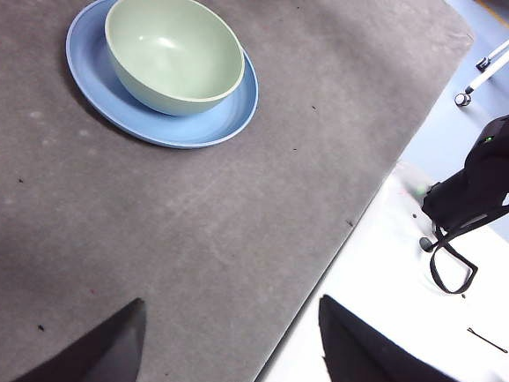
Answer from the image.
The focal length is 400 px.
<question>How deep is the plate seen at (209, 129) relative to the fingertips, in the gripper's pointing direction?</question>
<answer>0.331 m</answer>
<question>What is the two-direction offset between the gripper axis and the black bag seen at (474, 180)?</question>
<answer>right by 0.259 m, down by 0.049 m</answer>
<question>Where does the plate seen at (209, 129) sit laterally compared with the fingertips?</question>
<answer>left by 0.028 m</answer>
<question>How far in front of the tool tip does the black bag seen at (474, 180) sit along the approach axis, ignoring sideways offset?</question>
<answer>0.314 m</answer>
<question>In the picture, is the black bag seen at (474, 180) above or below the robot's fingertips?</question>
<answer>above</answer>
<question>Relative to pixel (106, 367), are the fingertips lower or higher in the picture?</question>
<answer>higher</answer>
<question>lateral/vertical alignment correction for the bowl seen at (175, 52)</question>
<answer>left by 0.067 m, up by 0.081 m</answer>
